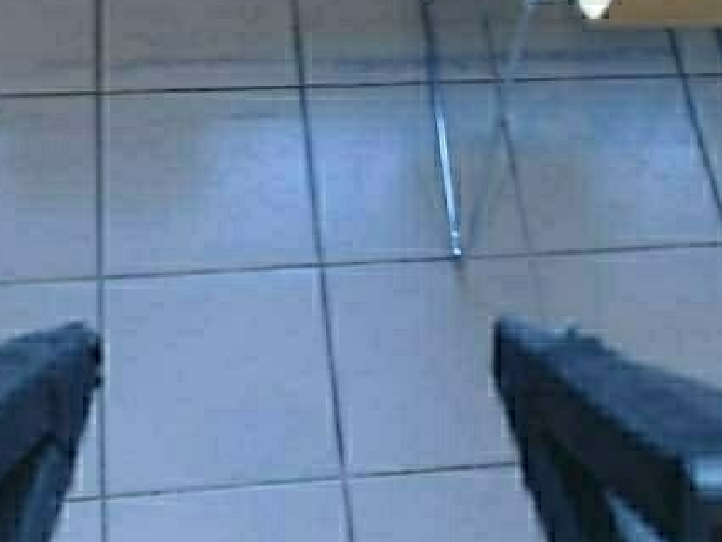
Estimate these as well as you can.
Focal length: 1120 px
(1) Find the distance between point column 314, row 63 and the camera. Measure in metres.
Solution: about 1.572m
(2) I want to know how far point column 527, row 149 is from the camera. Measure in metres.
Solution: about 1.575m
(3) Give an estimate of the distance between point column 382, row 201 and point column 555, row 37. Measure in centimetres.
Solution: about 38.8cm
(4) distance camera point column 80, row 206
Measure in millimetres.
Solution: about 1428mm
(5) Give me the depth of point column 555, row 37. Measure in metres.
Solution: about 1.662m
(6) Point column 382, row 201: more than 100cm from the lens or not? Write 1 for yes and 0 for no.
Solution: 1
